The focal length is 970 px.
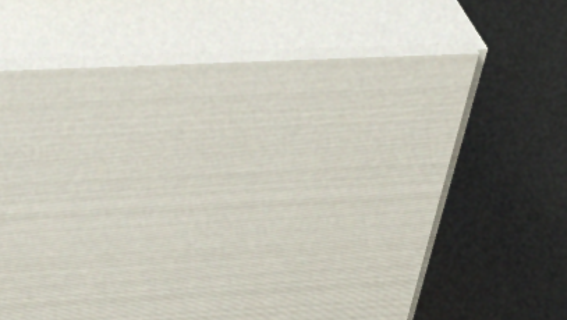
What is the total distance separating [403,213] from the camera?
302 mm

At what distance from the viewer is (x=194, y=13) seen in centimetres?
27.3

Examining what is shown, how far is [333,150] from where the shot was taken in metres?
0.28

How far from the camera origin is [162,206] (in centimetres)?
28.1

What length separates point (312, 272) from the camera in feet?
1.02

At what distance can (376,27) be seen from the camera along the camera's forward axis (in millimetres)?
275
